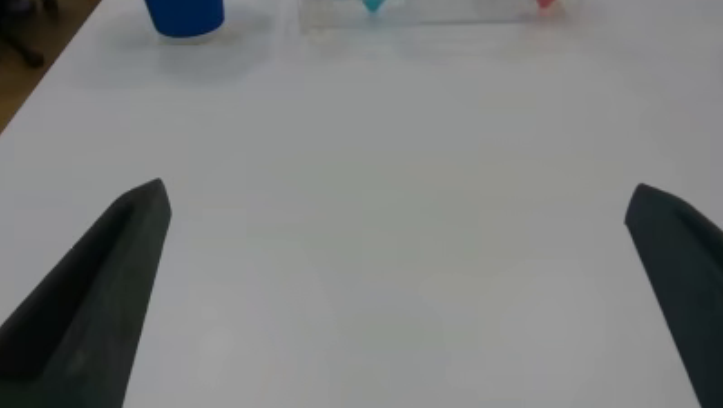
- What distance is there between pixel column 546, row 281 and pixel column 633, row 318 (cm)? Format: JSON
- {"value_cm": 4.2}
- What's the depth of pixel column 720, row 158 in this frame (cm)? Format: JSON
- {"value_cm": 36.3}
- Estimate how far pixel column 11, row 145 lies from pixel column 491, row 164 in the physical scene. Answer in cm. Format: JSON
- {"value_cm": 31.4}
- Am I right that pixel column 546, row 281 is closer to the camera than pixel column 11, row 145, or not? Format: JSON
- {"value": true}
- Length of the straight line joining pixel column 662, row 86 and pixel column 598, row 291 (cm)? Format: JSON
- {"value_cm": 21.6}
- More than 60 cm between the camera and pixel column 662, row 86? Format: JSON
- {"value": false}
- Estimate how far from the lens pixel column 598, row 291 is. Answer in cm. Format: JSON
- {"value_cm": 28.6}
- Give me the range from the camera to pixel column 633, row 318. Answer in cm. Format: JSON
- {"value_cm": 27.4}
